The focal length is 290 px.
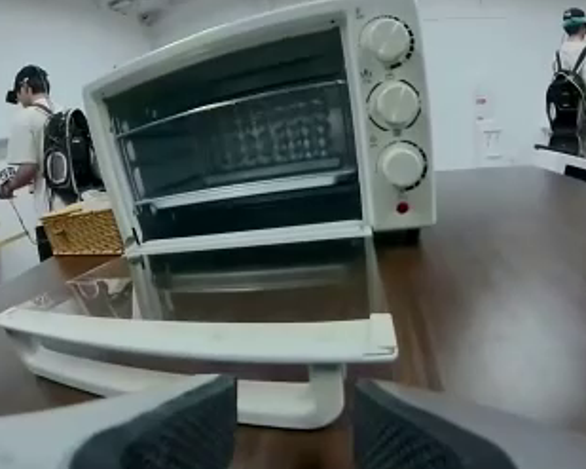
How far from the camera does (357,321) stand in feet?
0.450

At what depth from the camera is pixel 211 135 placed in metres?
0.535

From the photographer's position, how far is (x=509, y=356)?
14.3 centimetres

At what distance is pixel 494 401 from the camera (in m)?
0.118

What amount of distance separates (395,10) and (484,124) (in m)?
3.758

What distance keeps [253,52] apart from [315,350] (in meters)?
0.316

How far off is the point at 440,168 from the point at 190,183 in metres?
3.562

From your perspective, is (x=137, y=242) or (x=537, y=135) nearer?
(x=137, y=242)

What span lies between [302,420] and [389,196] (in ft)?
0.775

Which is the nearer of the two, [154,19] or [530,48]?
[530,48]

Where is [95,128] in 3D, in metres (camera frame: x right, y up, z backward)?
(-0.267, 0.145, -0.333)

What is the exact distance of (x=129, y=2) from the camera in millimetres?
2687

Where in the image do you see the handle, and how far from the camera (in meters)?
[198, 338], 0.135 meters

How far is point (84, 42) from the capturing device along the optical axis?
7.726 ft

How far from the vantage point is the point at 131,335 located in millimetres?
147

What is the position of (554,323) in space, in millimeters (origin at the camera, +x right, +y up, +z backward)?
(184, -62, -154)

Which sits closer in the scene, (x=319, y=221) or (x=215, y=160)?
(x=319, y=221)

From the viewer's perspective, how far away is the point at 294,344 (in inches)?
5.04
